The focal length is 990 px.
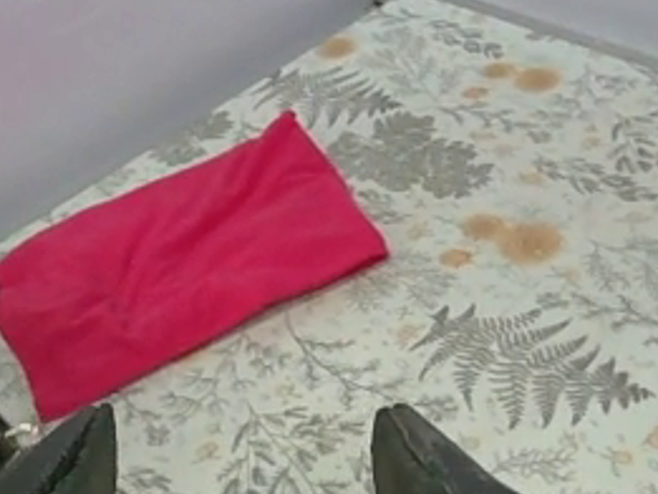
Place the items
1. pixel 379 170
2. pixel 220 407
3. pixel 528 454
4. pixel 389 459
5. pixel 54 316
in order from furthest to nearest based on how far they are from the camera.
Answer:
pixel 379 170
pixel 54 316
pixel 220 407
pixel 528 454
pixel 389 459

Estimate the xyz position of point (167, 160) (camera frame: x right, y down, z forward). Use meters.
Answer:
(-0.151, -0.080, 0.915)

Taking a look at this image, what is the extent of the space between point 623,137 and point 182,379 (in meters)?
0.40

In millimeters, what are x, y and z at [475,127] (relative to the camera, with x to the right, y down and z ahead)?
(123, -101, 865)

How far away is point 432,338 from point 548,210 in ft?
0.50

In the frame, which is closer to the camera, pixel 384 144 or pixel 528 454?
pixel 528 454

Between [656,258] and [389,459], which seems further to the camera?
[656,258]

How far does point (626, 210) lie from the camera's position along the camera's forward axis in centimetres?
74.8

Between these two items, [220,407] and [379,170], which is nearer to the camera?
[220,407]

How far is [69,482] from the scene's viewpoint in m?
0.11

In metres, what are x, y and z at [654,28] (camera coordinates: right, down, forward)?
(0.283, -0.190, 0.898)

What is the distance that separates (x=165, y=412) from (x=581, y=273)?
1.005ft

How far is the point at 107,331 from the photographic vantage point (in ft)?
2.34

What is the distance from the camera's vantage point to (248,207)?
0.81 metres

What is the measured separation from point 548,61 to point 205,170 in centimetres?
32.6

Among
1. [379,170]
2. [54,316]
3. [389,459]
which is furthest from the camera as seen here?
[379,170]

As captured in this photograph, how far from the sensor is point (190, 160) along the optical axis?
0.91 meters

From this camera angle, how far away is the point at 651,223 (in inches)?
28.86

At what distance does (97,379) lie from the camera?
2.277 feet

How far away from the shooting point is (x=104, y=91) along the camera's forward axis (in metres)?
0.96

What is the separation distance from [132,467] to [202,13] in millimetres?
520

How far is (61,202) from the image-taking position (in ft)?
3.19

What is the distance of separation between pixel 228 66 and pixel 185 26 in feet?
0.24
